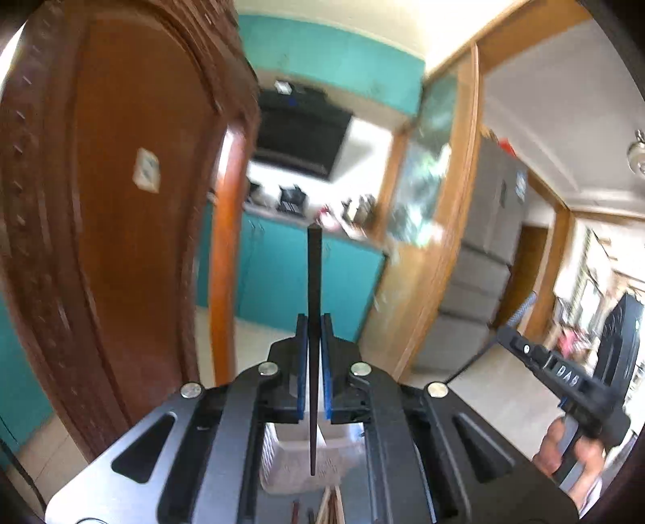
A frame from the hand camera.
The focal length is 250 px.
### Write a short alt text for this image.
Wide-angle view from a gripper looking toward a kitchen with teal cabinets.

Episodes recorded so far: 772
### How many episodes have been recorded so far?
So far, 772 episodes have been recorded.

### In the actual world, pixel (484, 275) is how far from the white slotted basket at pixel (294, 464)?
I get 1.81 m.

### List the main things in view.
Black gripper, carved wooden panel, white basket, teal cabinets, range hood, wood-framed glass panel, hand, second black device

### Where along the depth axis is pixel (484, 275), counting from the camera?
It's roughly 1.50 m from the lens.

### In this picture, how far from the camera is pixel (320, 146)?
About 1.65 m.

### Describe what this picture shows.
A black gripper is held in front of a carved wooden panel and a white basket, with a kitchen with teal cabinets behind and a hand holding another black device on the right.

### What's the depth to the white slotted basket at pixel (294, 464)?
Roughly 0.22 m.

